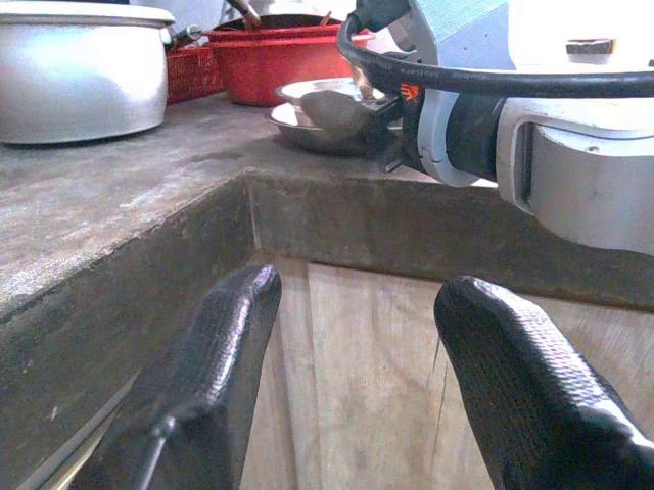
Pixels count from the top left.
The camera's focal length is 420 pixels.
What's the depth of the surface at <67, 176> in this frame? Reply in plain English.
Approximately 330 millimetres.

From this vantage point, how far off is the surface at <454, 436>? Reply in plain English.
Somewhere near 406 millimetres.

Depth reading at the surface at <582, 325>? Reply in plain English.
Close to 297 millimetres.

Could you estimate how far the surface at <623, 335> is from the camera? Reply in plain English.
About 292 millimetres from the camera.

